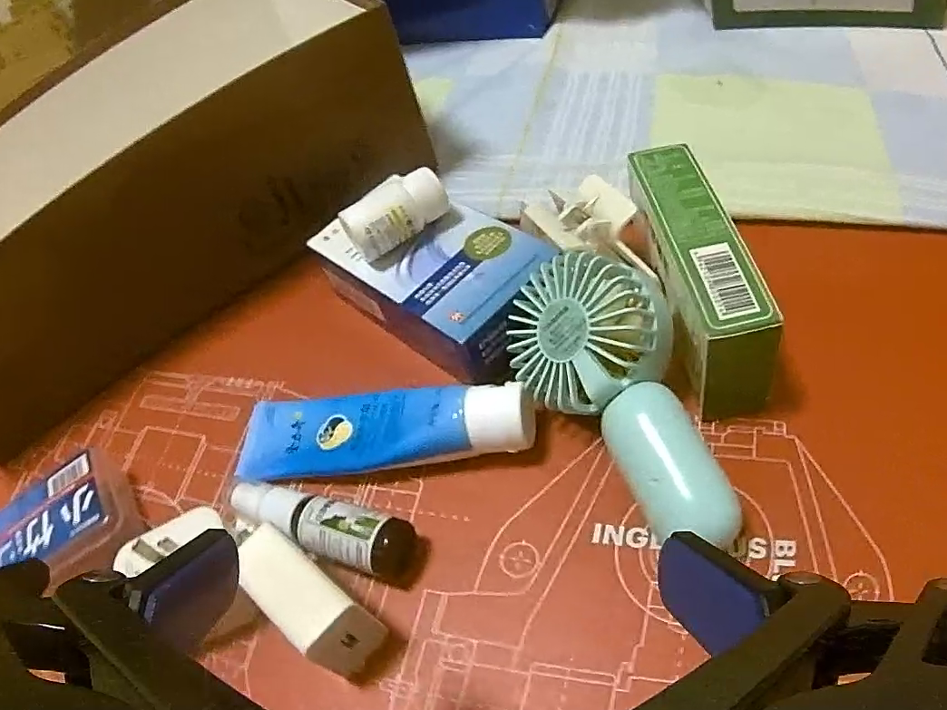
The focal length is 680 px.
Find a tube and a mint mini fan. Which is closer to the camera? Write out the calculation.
Tube: at (392, 429), depth ≈ 28.8 cm
Mint mini fan: at (588, 326), depth ≈ 25.2 cm
Compare the depths: 25.2 < 28.8
Closer to the camera: mint mini fan
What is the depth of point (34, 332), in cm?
32.4
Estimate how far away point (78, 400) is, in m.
0.368
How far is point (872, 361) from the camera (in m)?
0.260
